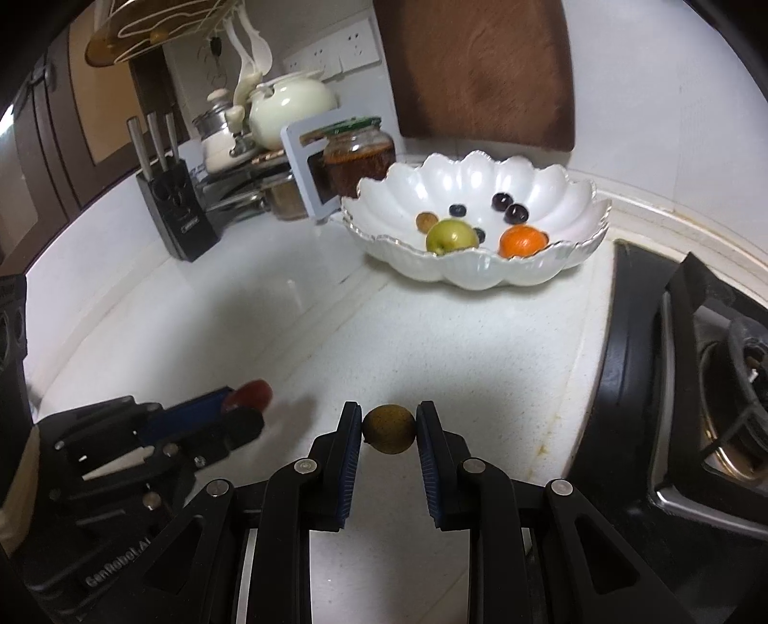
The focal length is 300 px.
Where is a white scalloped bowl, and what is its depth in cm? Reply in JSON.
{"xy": [564, 209], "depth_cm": 28.5}
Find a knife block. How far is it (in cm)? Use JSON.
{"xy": [182, 224], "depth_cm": 45.5}
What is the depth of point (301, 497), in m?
0.067
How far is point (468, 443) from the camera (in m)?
0.165
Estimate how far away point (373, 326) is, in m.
0.253
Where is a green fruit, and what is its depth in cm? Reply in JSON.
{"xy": [449, 234], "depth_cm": 24.2}
